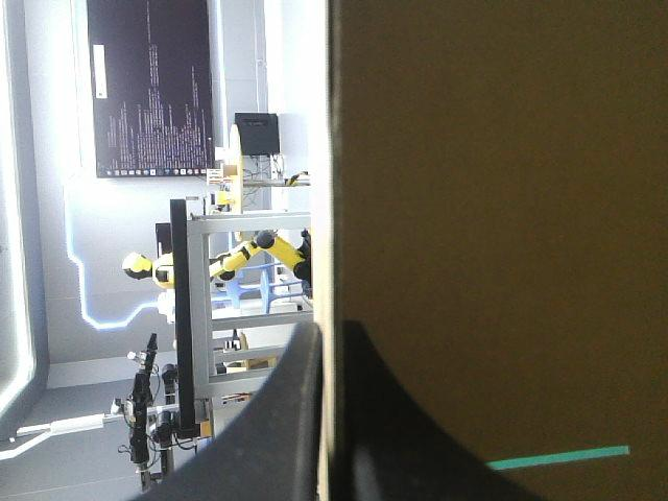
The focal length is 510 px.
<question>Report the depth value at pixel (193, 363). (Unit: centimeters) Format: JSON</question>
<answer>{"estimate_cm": 155.2}</answer>
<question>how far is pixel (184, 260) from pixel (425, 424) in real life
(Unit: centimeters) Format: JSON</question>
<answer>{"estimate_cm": 150.0}</answer>
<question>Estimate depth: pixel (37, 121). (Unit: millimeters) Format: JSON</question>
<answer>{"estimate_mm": 5120}</answer>
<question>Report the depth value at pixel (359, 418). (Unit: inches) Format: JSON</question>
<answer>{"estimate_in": 3.1}</answer>
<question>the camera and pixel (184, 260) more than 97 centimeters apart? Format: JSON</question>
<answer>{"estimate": true}</answer>
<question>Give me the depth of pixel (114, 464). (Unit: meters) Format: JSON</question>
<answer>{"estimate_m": 4.023}</answer>
